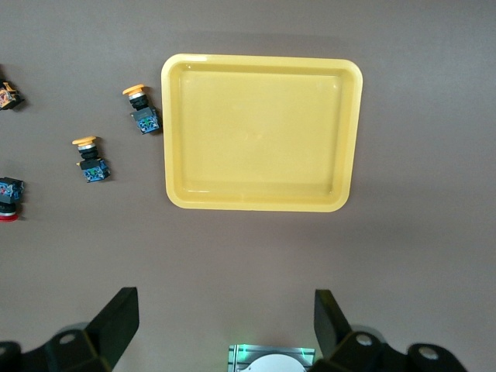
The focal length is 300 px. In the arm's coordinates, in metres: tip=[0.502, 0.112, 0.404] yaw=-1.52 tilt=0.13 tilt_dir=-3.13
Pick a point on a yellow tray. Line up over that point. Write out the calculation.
Yellow tray: pixel (260, 132)
Spot straight below the gripper: (243, 166)
Gap right in the picture ≈ 0.031 m
Gap up in the picture ≈ 0.062 m
Picture right, in the arm's axes = (cos(yaw), sin(yaw)) = (cos(-1.52), sin(-1.52)) = (0.051, -0.999)
Picture up, in the arm's axes = (-sin(yaw), cos(yaw)) = (0.999, 0.051)
Move = gap right · picture right + gap up · picture up = 0.031 · (0.051, -0.999) + 0.062 · (0.999, 0.051) = (0.064, -0.028) m
Goal = tip + move = (0.502, 0.112) + (0.064, -0.028) = (0.566, 0.084) m
Length of the move = √(0.064² + (-0.028)²) = 0.070 m
Lined up to begin with (within 0.02 m)? 0.070 ≥ 0.02, so no
